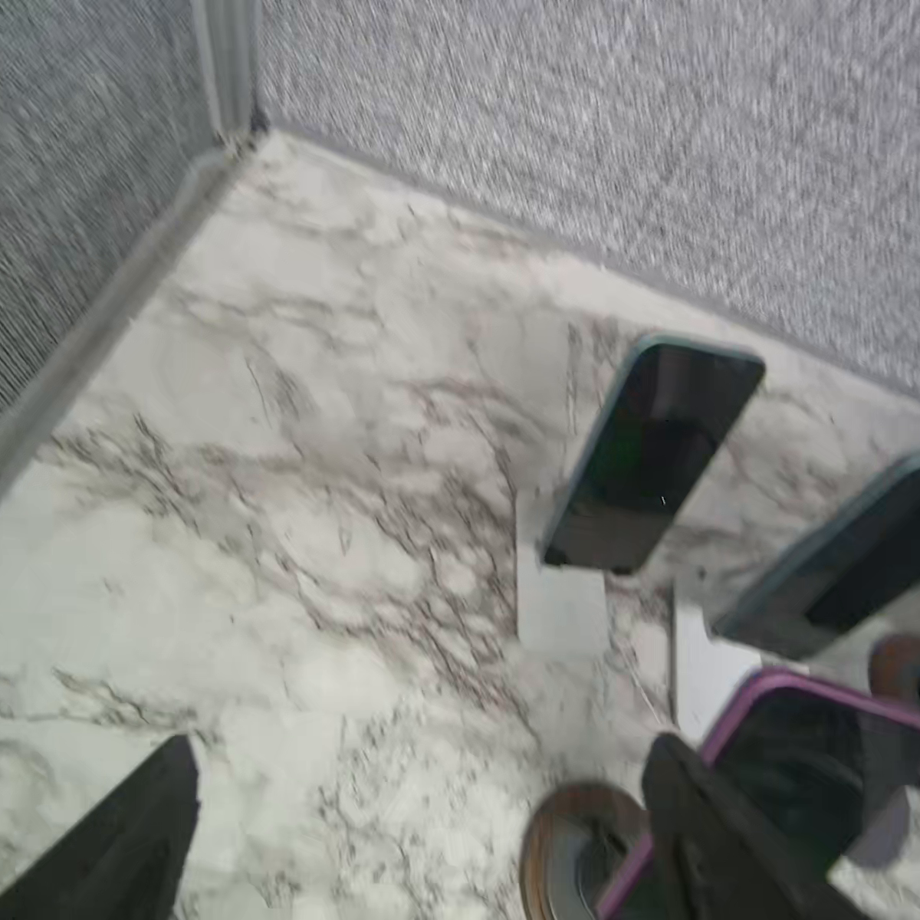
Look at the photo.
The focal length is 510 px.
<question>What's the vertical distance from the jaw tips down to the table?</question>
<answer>about 23.5 cm</answer>
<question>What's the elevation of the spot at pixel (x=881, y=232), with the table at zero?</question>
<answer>about 9.4 cm</answer>
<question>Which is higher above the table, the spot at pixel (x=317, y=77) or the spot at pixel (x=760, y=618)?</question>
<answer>the spot at pixel (x=760, y=618)</answer>
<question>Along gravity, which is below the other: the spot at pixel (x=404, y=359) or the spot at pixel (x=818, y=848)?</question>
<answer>the spot at pixel (x=404, y=359)</answer>
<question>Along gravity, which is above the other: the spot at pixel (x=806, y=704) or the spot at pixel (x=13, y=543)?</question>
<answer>the spot at pixel (x=806, y=704)</answer>
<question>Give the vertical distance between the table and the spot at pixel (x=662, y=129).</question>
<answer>about 9.7 cm</answer>
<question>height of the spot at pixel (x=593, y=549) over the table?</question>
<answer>about 6.2 cm</answer>
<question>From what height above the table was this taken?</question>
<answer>about 34.1 cm</answer>
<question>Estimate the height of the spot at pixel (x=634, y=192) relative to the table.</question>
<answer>about 4.4 cm</answer>
